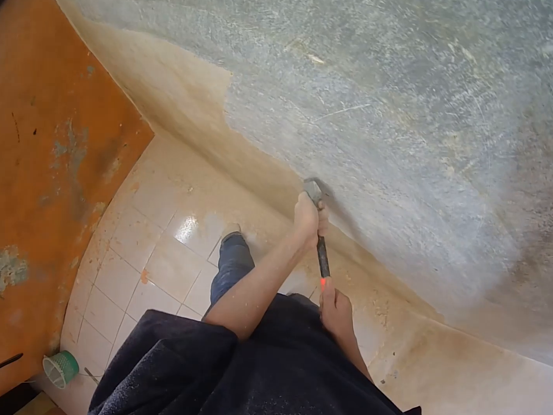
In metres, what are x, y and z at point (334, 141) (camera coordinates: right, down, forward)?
(0.077, -0.089, 0.307)

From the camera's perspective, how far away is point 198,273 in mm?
1317

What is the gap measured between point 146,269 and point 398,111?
59.85 inches

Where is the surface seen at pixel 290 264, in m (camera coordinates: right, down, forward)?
(0.025, 0.102, 0.420)

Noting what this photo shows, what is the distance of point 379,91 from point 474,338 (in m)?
1.30

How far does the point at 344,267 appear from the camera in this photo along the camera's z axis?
1.38 m

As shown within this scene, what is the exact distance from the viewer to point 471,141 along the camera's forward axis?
139mm

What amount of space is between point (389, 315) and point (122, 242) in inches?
72.58

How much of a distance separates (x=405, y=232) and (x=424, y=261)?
0.13 m

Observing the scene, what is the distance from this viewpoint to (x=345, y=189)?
0.43 m

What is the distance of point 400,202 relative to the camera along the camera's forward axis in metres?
0.33

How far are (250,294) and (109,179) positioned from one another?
1.35 metres

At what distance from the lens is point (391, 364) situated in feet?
3.79

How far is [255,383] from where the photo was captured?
0.18 m

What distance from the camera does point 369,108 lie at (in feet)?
0.67

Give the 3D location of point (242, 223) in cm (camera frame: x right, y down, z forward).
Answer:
(-19.2, 9.0, 134.0)

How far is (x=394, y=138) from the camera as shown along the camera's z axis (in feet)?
0.71

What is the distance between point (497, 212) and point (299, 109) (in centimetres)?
26.6
